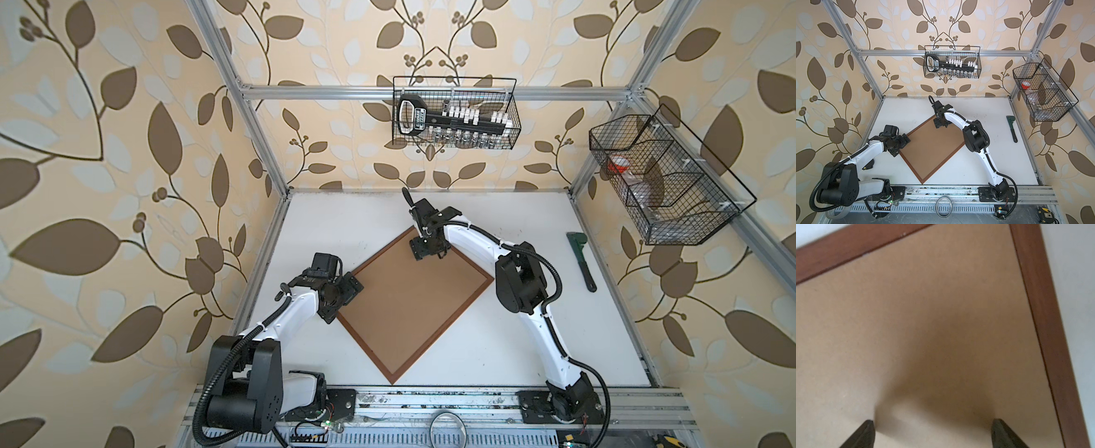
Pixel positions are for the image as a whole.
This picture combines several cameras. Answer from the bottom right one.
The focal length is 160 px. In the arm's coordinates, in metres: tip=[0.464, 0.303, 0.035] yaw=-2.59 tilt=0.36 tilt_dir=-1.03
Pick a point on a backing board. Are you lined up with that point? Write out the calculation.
Backing board: at (849, 325)
Going straight down, the gripper lands at: (930, 420)
Gap right in the image ≈ -0.050 m
Gap up in the image ≈ 0.059 m
Image right, in the arm's axes = (cos(yaw), sin(yaw)) = (cos(-2.59), sin(-2.59)) = (-0.852, -0.524)
Image up, in the arm's axes = (-sin(yaw), cos(yaw)) = (0.524, -0.852)
Move = gap right * image right + gap up * image up = -0.050 * (-0.852, -0.524) + 0.059 * (0.524, -0.852) = (0.074, -0.024) m
Goal = tip + move = (0.464, 0.303) + (0.074, -0.024) = (0.538, 0.279) m
Distance to move = sqrt(0.074^2 + (-0.024)^2) = 0.078 m
Lined up (within 0.02 m)? 0.078 >= 0.02, so no
